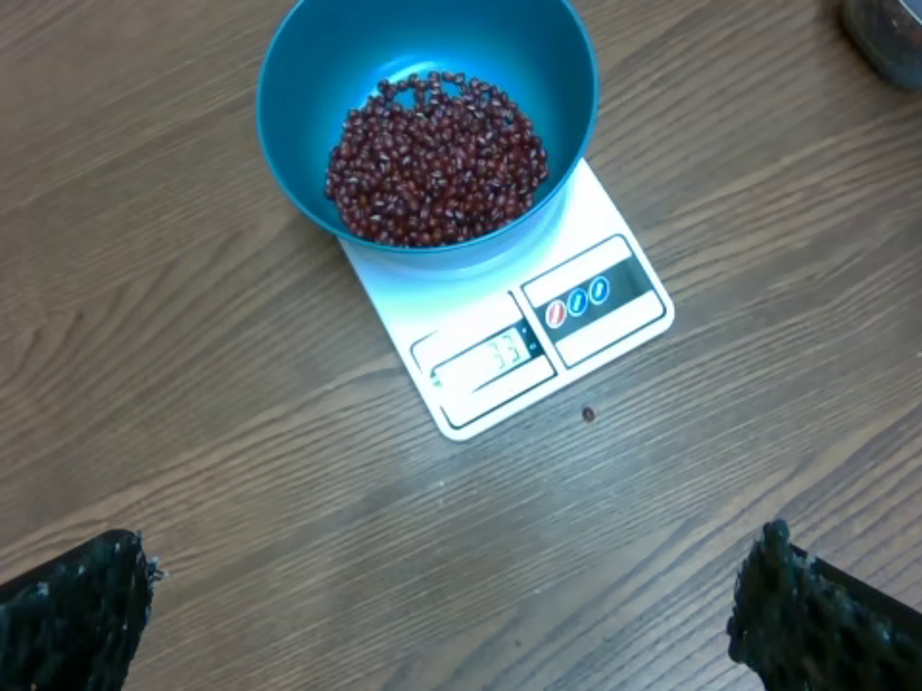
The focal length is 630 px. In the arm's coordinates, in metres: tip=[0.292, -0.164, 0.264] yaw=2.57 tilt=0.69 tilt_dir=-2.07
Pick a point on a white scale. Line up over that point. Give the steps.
White scale: at (509, 317)
Where the gripper would land: (481, 515)
Error right in the image ≈ 0.018 m
Error up in the image ≈ 0.111 m
Image right, in the arm's axes = (cos(yaw), sin(yaw)) = (cos(2.57), sin(2.57)) = (-0.841, 0.541)
Image up, in the arm's axes = (-sin(yaw), cos(yaw)) = (-0.541, -0.841)
Move = error right * image right + error up * image up = 0.018 * (-0.841, 0.541) + 0.111 * (-0.541, -0.841) = (-0.075, -0.084) m
Target = tip + move = (0.292, -0.164) + (-0.075, -0.084) = (0.217, -0.248) m
Distance to move = sqrt((-0.075)^2 + (-0.084)^2) = 0.113 m
Lined up before moving (within 0.02 m)? 0.113 >= 0.02, so no
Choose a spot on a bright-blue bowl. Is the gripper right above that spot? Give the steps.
Bright-blue bowl: at (350, 45)
Where the gripper would land: (481, 515)
Error right in the image ≈ -0.071 m
Error up in the image ≈ 0.261 m
Image right, in the arm's axes = (cos(yaw), sin(yaw)) = (cos(2.57), sin(2.57)) = (-0.841, 0.541)
Image up, in the arm's axes = (-sin(yaw), cos(yaw)) = (-0.541, -0.841)
Move = error right * image right + error up * image up = -0.071 * (-0.841, 0.541) + 0.261 * (-0.541, -0.841) = (-0.081, -0.258) m
Target = tip + move = (0.292, -0.164) + (-0.081, -0.258) = (0.211, -0.422) m
Distance to move = sqrt((-0.081)^2 + (-0.258)^2) = 0.270 m
Lined up (within 0.02 m)? 0.270 >= 0.02, so no
